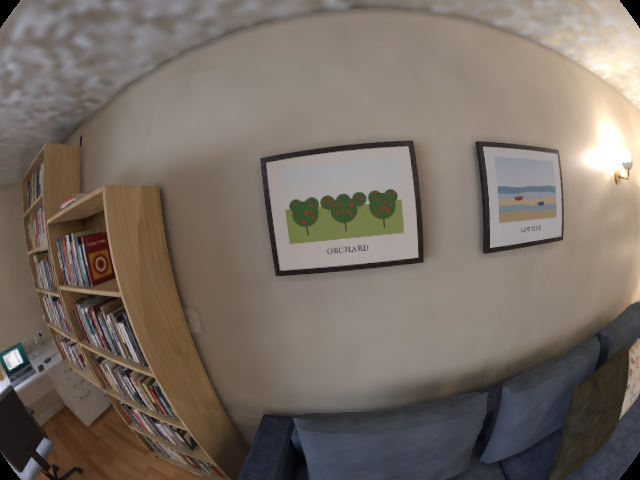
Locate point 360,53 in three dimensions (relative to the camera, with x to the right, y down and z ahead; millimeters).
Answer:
(147, -677, 640)

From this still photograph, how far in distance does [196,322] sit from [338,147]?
0.91 meters

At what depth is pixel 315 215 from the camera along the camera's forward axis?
0.72 m

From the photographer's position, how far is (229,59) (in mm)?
684

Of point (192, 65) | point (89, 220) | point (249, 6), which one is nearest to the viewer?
point (249, 6)

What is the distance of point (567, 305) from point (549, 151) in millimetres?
815

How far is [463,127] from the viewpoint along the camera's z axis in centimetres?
64.7

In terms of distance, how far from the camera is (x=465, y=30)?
55.3cm

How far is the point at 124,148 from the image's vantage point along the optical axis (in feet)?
2.60

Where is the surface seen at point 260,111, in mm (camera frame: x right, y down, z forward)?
(-210, -455, 713)

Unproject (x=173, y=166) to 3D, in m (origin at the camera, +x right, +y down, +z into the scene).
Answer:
(-0.597, -0.299, 0.779)

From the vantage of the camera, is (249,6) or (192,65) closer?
(249,6)

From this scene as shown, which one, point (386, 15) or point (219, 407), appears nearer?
point (386, 15)

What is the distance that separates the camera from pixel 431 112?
653mm

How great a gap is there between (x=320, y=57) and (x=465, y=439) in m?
1.46

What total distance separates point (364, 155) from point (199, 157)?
1.989 ft

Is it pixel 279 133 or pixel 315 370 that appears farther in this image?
pixel 315 370

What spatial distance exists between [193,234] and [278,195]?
39.3 cm

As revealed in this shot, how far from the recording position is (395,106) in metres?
0.67

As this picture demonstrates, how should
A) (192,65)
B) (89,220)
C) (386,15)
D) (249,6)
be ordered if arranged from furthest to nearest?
(89,220)
(192,65)
(386,15)
(249,6)

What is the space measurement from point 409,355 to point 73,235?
155.1 cm

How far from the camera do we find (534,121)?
0.59 meters

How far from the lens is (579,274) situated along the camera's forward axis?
2.140 ft
